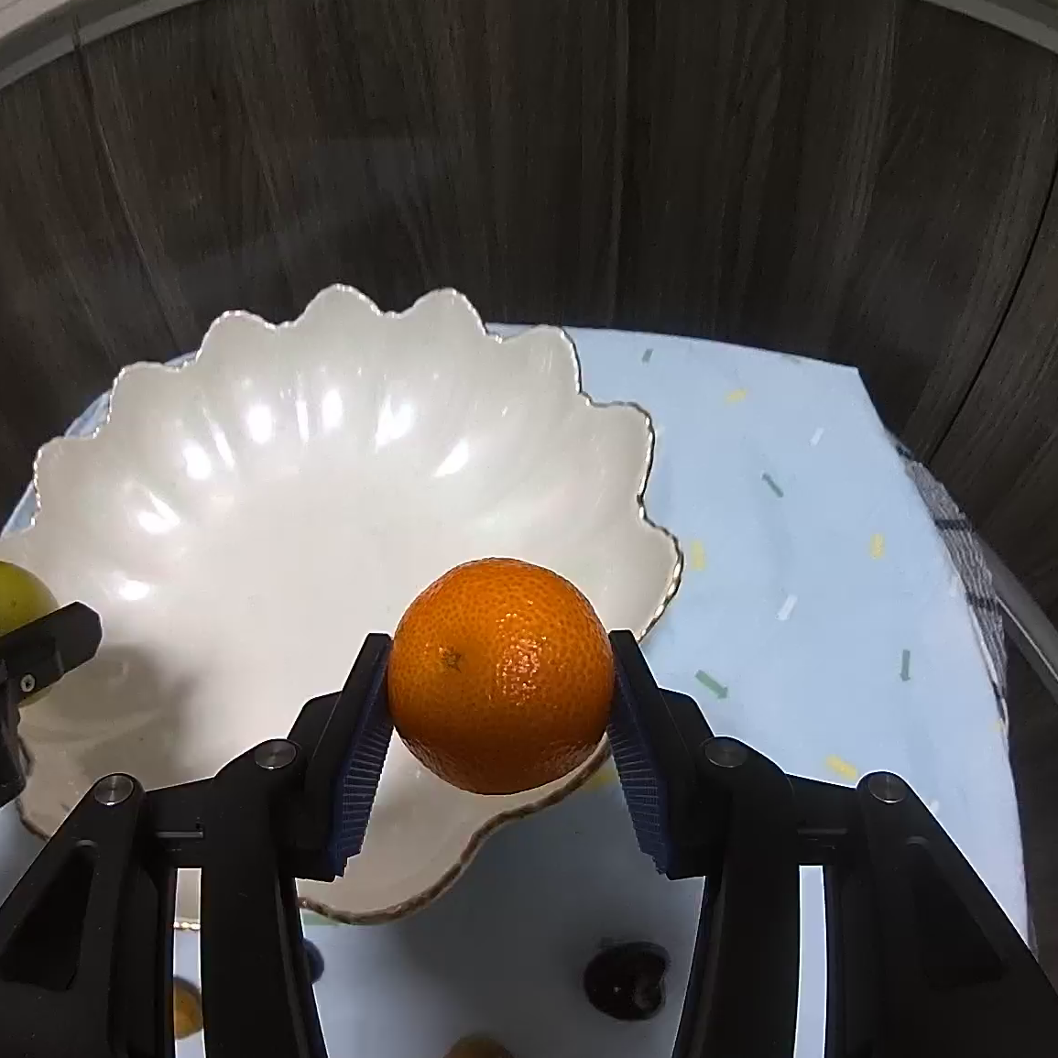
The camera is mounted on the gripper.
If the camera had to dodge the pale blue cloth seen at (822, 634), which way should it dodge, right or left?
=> Left
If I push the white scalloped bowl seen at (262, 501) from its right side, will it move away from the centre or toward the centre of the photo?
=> Away from the centre
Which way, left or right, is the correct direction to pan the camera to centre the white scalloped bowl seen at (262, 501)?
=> Left
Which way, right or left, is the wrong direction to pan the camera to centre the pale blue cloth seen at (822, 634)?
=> Left
